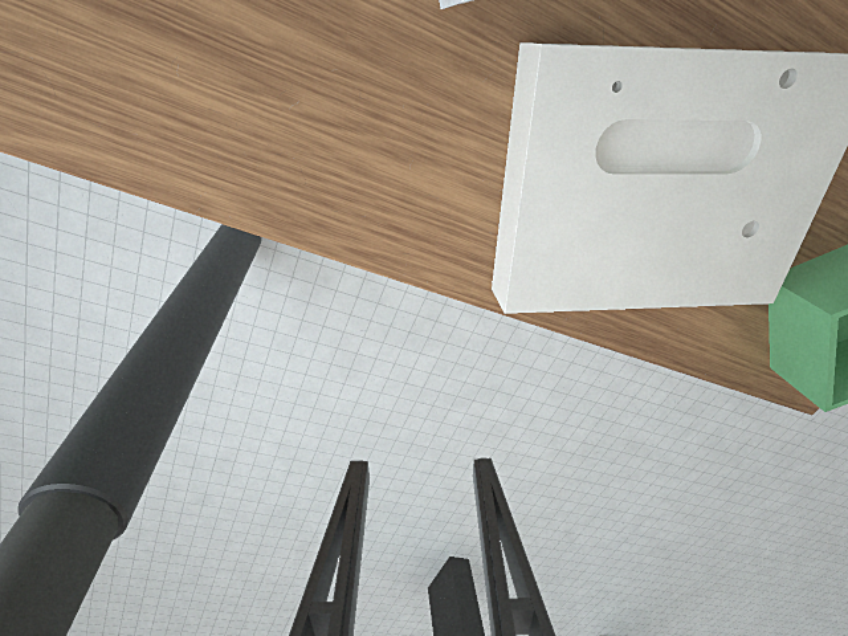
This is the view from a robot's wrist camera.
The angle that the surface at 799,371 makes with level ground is 90 deg.
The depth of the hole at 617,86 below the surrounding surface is 0.3 in.
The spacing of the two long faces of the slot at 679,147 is 1.3 in.
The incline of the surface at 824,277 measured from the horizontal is 90 deg.
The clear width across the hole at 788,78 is 0.4 in.
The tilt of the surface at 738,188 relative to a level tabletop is 0 deg.
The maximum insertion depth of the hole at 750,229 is 0.2 in.
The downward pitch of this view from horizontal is 58 deg.
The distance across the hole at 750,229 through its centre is 0.5 in.
